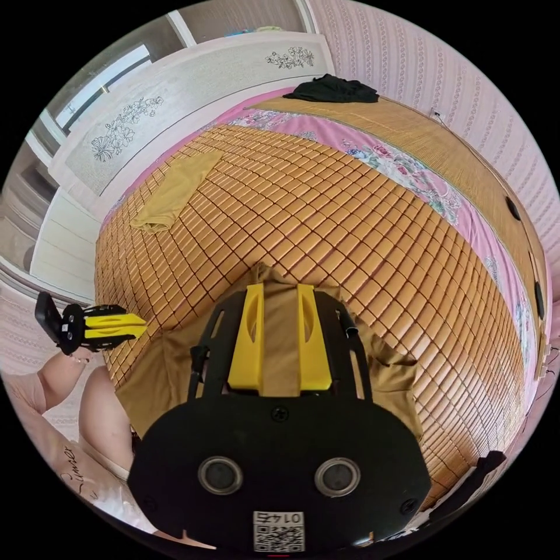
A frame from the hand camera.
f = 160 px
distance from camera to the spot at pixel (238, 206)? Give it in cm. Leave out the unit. 29.0
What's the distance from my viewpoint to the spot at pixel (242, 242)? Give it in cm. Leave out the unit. 26.5
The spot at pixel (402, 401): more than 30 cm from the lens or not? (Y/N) N.
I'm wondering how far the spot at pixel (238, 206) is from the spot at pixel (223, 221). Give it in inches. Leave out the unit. 1.7
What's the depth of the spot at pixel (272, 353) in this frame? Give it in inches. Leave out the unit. 8.2
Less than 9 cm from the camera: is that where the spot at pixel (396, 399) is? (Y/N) N.
